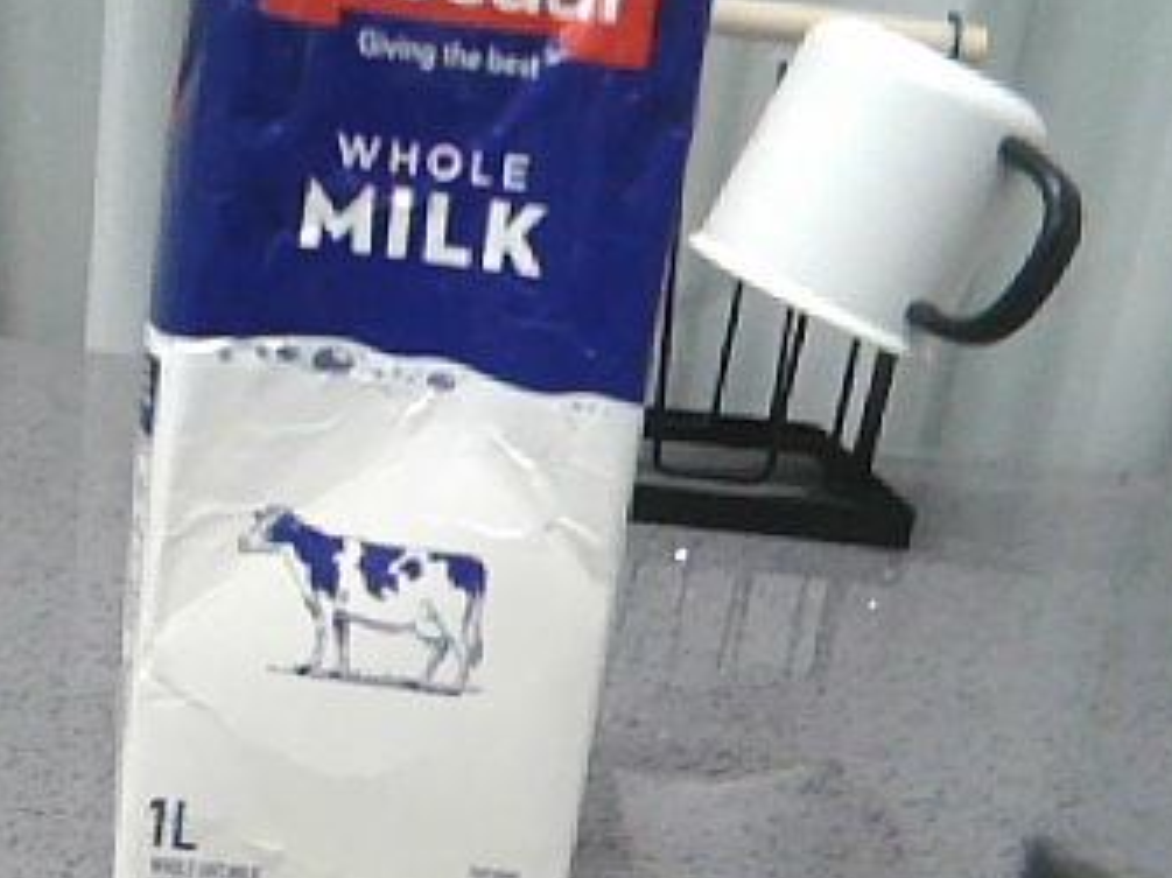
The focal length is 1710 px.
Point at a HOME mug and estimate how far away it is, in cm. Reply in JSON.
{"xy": [862, 201], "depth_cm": 53.0}
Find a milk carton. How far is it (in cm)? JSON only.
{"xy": [442, 68], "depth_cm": 24.1}
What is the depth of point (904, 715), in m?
0.46
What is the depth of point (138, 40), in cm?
69.5
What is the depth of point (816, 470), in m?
0.67
